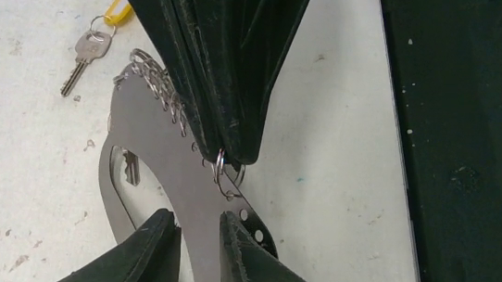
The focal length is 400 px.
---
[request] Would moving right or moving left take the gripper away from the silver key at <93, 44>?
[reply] right
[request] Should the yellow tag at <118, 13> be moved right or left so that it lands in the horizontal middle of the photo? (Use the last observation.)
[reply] right
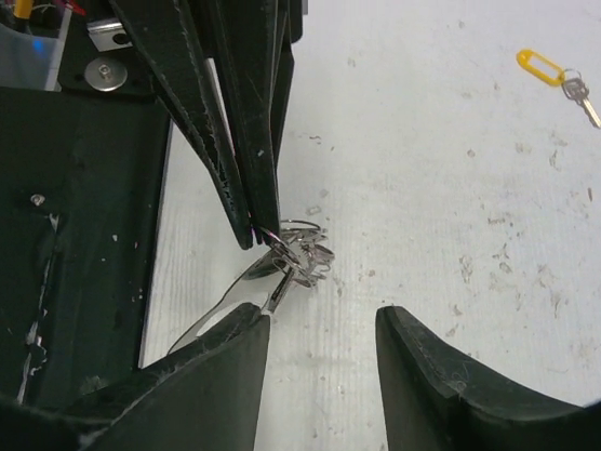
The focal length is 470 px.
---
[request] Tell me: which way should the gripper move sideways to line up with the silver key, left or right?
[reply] right
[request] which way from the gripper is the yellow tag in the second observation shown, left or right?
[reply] right
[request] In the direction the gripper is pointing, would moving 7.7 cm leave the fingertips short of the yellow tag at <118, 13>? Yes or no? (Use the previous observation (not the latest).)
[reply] yes
